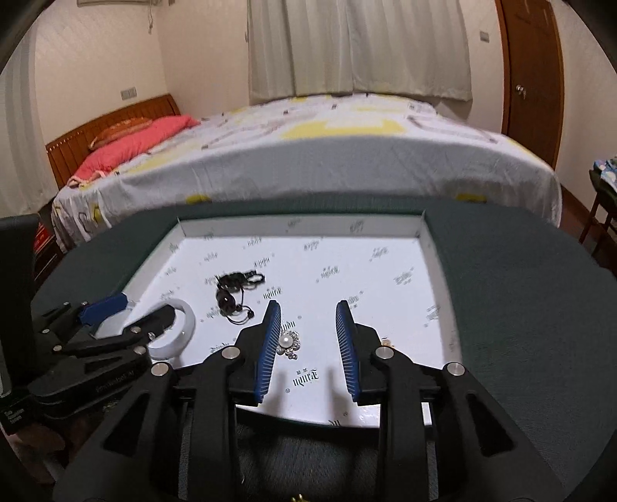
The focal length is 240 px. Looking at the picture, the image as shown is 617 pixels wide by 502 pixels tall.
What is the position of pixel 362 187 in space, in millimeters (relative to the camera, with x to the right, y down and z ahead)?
(97, -110, 410)

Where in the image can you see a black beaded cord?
(231,289)

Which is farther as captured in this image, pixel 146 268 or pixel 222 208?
pixel 222 208

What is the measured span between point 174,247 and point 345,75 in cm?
164.7

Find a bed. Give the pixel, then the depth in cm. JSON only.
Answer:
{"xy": [347, 154], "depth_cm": 39.5}

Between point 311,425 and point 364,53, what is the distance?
6.090 feet

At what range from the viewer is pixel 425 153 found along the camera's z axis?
0.358m

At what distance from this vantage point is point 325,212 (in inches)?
10.64

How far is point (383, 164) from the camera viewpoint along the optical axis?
1.265ft

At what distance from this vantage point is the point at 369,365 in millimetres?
75

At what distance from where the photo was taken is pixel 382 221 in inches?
10.07

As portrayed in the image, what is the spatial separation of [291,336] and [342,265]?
9.4cm

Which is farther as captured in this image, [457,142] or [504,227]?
[457,142]

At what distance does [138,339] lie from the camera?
0.113 m

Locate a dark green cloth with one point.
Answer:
(521, 289)

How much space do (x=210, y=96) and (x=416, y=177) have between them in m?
2.032

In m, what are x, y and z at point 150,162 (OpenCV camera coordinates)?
(-0.541, -0.296, 0.643)

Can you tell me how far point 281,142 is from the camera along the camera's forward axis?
42.2 cm

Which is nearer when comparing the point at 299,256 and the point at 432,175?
the point at 299,256

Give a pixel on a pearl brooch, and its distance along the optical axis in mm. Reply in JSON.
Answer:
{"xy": [287, 341], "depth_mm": 177}

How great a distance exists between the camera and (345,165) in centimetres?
40.3
